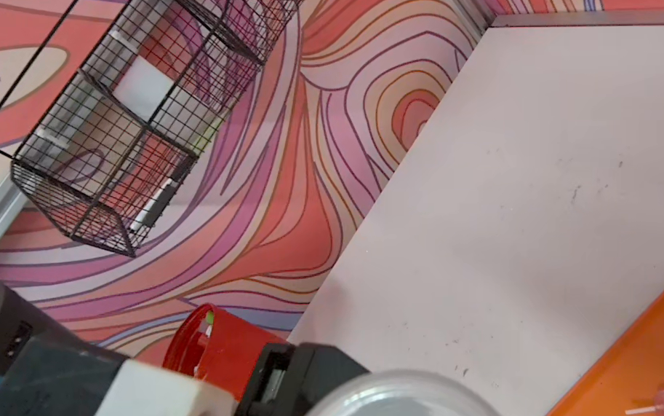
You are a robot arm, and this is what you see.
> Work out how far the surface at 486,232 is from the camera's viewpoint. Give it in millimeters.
Somewhere near 540 mm.
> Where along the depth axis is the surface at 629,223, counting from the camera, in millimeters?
Roughly 405 mm from the viewpoint.
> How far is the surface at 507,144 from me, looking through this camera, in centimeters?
The depth is 58.1 cm.
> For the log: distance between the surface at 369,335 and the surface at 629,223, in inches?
Best guess: 13.0 in.
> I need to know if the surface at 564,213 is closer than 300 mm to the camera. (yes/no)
No
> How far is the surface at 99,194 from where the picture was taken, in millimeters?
About 636 mm from the camera.
